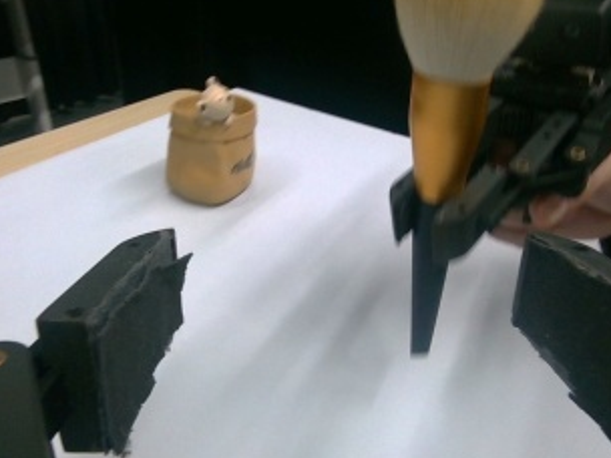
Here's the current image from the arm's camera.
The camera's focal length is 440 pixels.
Input: The point at x=179, y=147 is it farther from camera than the point at x=523, y=306? Yes or no?
Output: Yes.
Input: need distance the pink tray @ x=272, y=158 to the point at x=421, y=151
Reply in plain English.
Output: No pink tray in view, so I can't say.
Input: what depth is the point at x=517, y=121 at
Reply in plain English.
Output: About 212 mm from the camera.
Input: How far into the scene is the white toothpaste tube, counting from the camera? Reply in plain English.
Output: I'd need a view that shows the white toothpaste tube, and this one doesn't.
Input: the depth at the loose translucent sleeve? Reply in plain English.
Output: This image doesn't seem to have a loose translucent sleeve in it.
